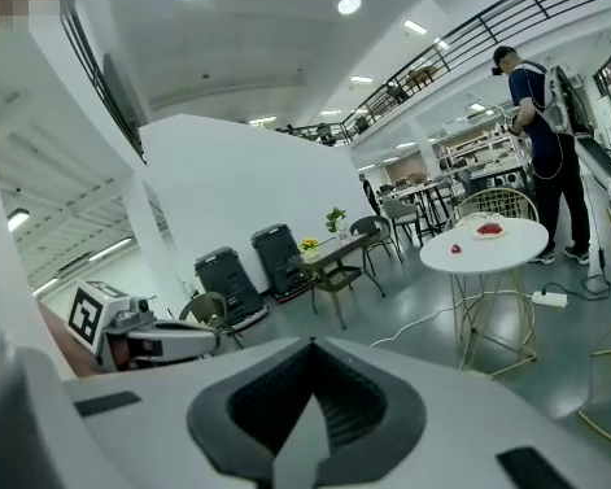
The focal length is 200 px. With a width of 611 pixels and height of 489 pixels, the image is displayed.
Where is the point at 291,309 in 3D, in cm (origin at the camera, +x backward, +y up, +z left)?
(-247.1, -84.1, 19.0)

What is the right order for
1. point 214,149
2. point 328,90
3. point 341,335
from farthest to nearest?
1. point 328,90
2. point 214,149
3. point 341,335

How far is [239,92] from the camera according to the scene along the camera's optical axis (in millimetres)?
4824

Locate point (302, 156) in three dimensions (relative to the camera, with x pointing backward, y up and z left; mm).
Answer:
(-3676, 1738, 62)

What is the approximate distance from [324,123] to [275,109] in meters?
1.712

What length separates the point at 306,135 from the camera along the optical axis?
5698mm

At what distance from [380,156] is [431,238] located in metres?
3.762

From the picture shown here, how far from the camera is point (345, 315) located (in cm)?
179.9

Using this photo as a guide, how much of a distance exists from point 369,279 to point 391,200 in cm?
112.0

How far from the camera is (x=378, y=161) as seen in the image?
550.0cm

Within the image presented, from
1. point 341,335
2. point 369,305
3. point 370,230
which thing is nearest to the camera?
point 341,335

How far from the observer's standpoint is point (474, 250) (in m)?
0.549

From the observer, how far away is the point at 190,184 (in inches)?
111.33

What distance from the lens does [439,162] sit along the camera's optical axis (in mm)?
4075

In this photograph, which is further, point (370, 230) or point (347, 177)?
point (347, 177)

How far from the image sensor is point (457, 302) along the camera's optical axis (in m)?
1.209

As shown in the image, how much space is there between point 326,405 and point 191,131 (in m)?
4.000

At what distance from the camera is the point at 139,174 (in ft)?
6.727

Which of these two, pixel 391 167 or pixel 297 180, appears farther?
pixel 391 167

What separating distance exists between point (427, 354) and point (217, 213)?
3.102m

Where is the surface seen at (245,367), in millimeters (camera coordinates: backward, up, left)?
(-69, -49, 24)

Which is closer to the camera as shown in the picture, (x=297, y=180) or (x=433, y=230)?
(x=433, y=230)

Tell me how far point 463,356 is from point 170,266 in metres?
2.780
